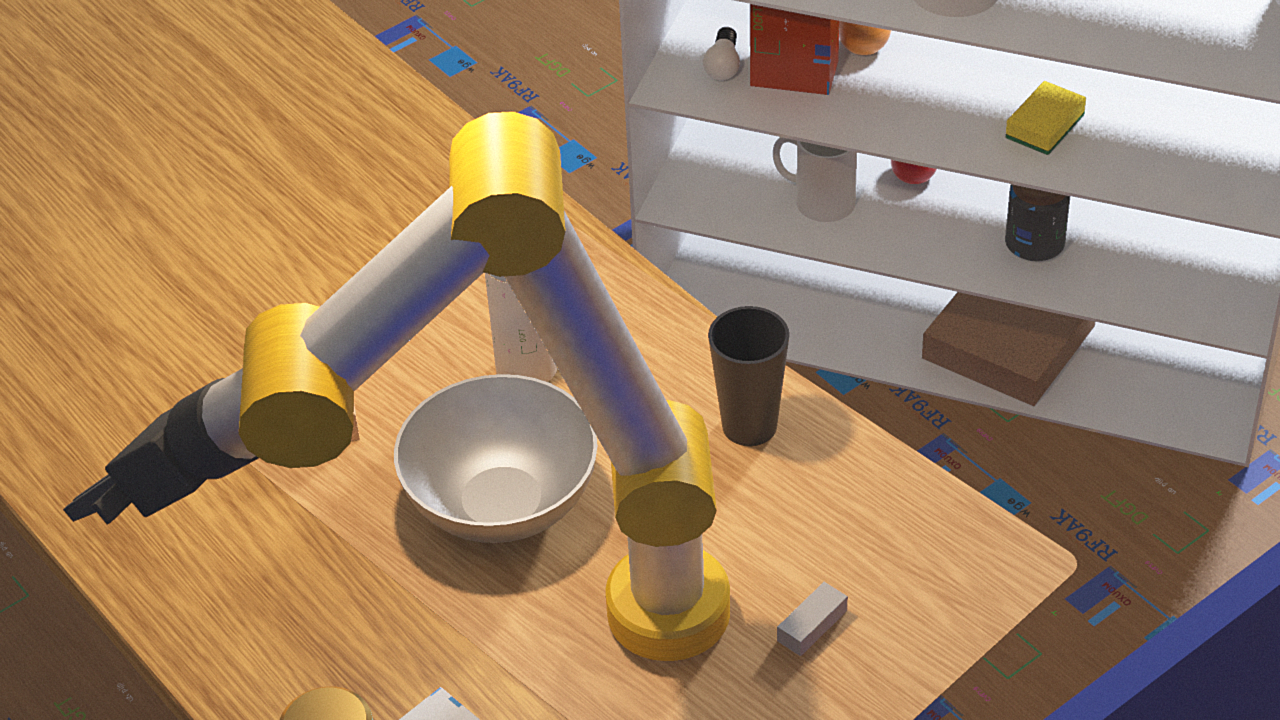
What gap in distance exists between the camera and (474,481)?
2.045 m

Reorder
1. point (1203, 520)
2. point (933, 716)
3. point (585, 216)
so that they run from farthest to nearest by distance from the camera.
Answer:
1. point (1203, 520)
2. point (933, 716)
3. point (585, 216)

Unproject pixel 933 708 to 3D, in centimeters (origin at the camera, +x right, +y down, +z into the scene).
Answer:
(33.7, 40.0, 286.9)

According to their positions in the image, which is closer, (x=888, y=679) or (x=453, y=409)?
(x=888, y=679)

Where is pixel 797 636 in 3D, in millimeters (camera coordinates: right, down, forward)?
(120, 211, 1904)

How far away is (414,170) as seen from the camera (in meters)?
2.325

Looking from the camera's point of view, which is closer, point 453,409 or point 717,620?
point 717,620

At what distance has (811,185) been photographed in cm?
312.4

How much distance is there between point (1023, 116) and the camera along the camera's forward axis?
2.951 meters

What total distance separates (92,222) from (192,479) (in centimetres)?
67.4

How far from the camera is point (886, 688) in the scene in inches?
74.35

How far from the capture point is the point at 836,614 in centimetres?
192.9

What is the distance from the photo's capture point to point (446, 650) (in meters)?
1.931

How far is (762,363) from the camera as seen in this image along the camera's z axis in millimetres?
1984

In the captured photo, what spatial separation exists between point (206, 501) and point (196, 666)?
17.0 cm

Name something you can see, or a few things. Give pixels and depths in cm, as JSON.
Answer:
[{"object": "bowl", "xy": [496, 457], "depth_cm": 206.0}, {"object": "cup", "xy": [749, 371], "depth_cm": 198.9}]

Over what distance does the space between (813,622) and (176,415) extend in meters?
0.530

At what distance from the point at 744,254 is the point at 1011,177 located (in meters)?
0.569
